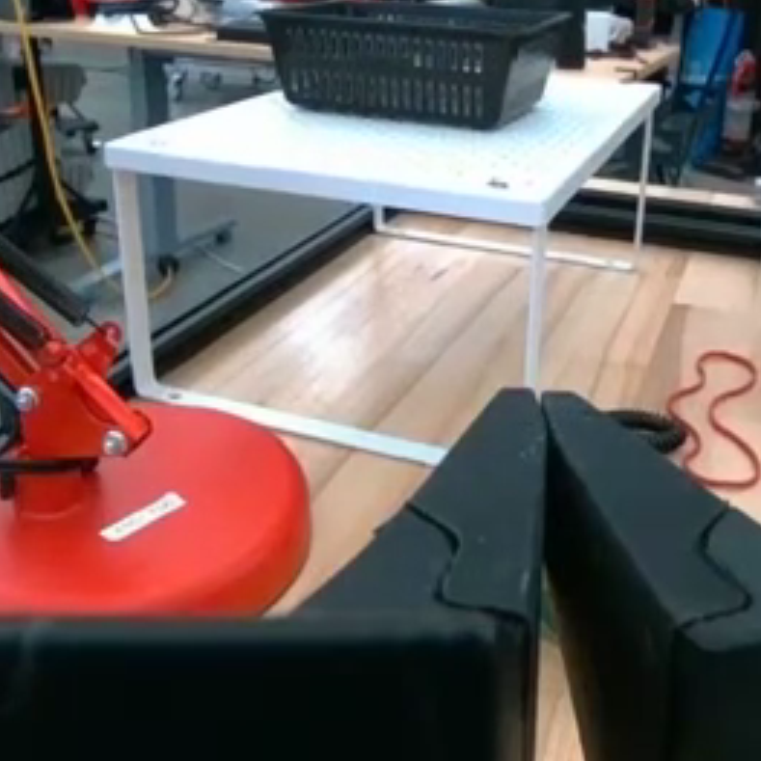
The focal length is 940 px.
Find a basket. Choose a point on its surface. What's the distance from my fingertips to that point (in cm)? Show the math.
Where the fingertips would meet: pixel (543, 441), depth ≈ 11.0 cm
Basket: pixel (444, 65), depth ≈ 48.9 cm
Ahead = object depth - fingertip depth = 48.9 - 11.0 = 37.9 cm
Right of the fingertips ≈ -1.7 cm
Down from the fingertips ≈ -13.0 cm
Distance = sqrt(ahead^2 + right^2 + down^2) = sqrt(37.9^2 + (-1.7)^2 + (-13.0)^2) = 40.1 cm
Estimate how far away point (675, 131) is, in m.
3.100
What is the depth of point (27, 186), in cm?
280.2
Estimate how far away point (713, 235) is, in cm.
74.4
